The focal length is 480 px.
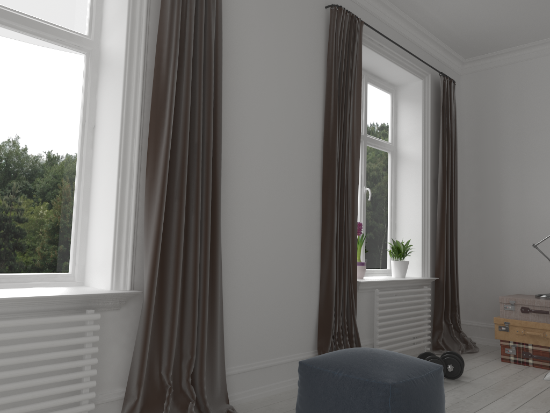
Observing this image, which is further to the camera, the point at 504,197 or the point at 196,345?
the point at 504,197

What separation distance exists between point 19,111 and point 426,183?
3.58 meters

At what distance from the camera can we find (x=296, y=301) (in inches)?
125

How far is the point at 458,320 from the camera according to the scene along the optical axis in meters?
4.64

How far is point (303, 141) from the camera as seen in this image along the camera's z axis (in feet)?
10.8

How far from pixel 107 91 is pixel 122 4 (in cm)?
45

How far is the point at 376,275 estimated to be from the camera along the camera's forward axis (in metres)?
4.50

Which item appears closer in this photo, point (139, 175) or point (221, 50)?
point (139, 175)

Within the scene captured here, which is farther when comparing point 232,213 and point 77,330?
point 232,213

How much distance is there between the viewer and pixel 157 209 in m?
2.27

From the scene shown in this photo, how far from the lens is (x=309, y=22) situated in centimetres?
339

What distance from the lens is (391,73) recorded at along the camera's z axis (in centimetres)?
456

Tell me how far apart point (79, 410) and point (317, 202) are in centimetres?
199

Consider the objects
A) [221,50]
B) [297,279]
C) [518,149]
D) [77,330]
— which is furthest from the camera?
[518,149]

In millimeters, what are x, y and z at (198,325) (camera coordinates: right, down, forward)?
(-381, 594, 2388)

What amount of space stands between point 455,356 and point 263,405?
1547mm

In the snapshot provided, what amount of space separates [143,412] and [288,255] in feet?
4.38

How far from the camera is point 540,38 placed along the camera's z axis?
4656 millimetres

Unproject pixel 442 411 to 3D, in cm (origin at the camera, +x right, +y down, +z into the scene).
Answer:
(76, 93, 215)

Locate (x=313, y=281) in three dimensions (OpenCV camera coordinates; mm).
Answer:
(267, 521, 3314)

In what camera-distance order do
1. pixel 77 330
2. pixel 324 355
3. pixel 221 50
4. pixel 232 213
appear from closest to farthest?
pixel 77 330 < pixel 324 355 < pixel 221 50 < pixel 232 213

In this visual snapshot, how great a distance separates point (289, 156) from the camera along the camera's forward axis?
3188mm

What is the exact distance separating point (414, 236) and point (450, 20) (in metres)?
2.02
